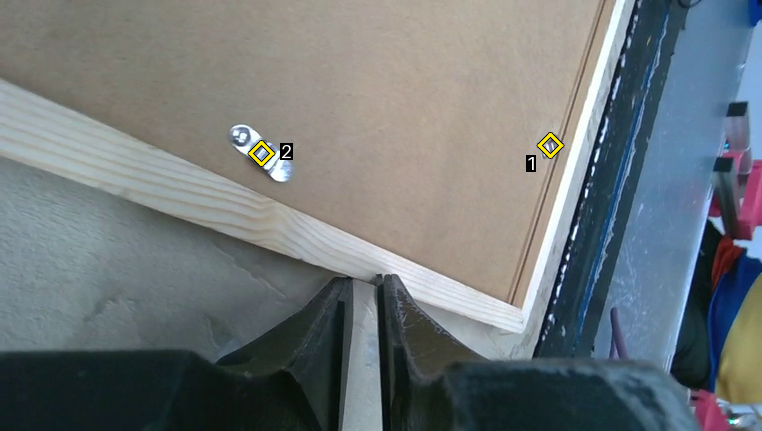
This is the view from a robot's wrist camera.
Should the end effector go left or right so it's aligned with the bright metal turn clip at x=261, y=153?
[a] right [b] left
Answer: [b] left
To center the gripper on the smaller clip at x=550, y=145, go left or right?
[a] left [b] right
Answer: [b] right
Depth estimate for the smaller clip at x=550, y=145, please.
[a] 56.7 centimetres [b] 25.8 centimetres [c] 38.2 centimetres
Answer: [b] 25.8 centimetres
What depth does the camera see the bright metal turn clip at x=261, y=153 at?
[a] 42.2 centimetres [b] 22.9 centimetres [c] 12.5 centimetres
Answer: [c] 12.5 centimetres
